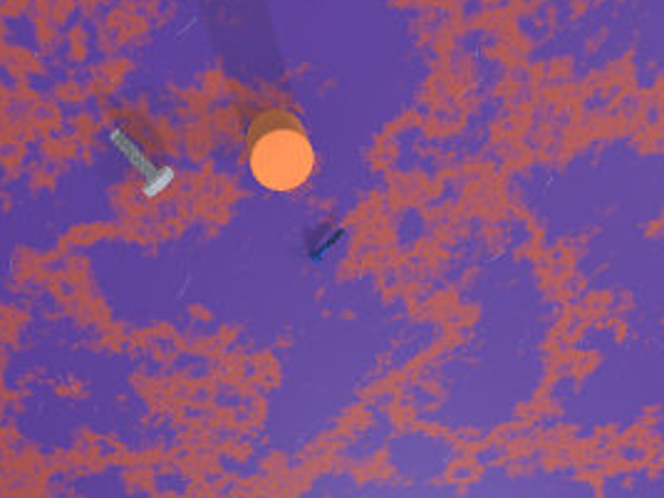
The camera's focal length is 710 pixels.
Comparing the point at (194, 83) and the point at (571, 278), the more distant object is the point at (571, 278).
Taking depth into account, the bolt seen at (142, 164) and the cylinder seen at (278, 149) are 80 millimetres apart.
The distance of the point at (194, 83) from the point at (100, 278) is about 132 millimetres.
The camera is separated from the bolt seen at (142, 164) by 378 millimetres.
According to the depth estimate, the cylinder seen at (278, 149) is 355 millimetres from the camera.
